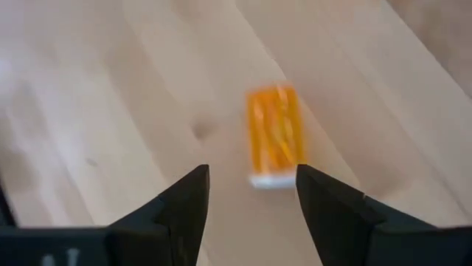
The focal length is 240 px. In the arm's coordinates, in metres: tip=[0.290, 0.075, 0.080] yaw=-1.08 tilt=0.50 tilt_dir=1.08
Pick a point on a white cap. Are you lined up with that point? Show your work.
White cap: pixel (274, 179)
Spot straight below the gripper: (274, 164)
Offset right in the image ~ 0.000 m
Offset up in the image ~ -0.010 m
Image right, in the arm's axes = (cos(yaw), sin(yaw)) = (cos(-1.08), sin(-1.08)) = (0.471, -0.882)
Image up, in the arm's axes = (-sin(yaw), cos(yaw)) = (0.882, 0.471)
Move = offset right * image right + offset up * image up = 0.000 * (0.471, -0.882) + (-0.010) * (0.882, 0.471) = (-0.009, -0.005) m
New position = tip + move = (0.290, 0.075) + (-0.009, -0.005) = (0.281, 0.070) m
Length of the move = sqrt((-0.009)**2 + (-0.005)**2) = 0.010 m
Lined up (within 0.02 m)? 0.010 < 0.02, so yes
